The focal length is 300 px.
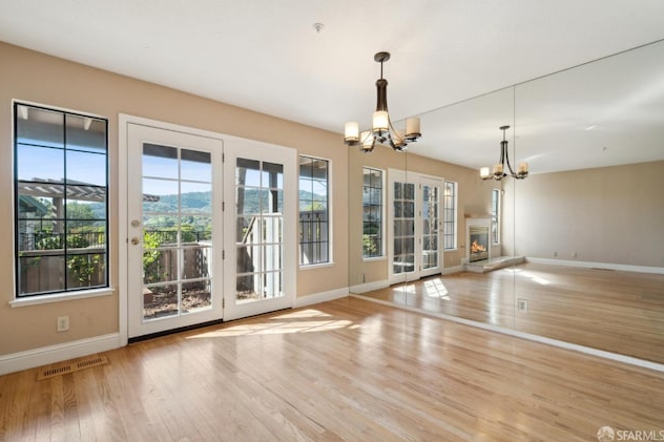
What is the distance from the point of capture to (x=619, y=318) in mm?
2743

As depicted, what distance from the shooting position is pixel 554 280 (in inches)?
121

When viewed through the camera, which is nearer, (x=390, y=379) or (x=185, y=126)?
(x=390, y=379)

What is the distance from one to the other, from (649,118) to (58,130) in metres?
5.28

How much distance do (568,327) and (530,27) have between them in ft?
9.04

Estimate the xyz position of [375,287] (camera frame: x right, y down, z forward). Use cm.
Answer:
(72, 110, 492)

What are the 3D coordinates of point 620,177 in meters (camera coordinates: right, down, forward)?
(2.70, -0.40, 2.77)

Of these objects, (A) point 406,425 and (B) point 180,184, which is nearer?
(A) point 406,425

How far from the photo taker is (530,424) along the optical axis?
1.77 meters

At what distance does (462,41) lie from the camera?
239 centimetres

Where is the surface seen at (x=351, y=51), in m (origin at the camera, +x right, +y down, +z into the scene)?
(0.17, -1.47, 2.56)

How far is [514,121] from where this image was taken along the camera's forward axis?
3.28 m

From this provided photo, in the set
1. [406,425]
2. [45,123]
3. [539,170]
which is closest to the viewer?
[406,425]

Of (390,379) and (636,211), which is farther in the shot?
(636,211)

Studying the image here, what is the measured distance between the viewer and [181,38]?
93.3 inches

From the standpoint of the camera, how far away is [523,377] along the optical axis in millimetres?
2327

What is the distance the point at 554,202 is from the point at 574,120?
822 millimetres

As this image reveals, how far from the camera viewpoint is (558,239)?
10.1 ft

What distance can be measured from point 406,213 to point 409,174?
603mm

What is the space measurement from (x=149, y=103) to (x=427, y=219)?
3808 mm

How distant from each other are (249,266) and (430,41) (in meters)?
3.11

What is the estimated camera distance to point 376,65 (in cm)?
279

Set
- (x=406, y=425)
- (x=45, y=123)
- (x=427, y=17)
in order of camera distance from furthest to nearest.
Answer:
(x=45, y=123) → (x=427, y=17) → (x=406, y=425)
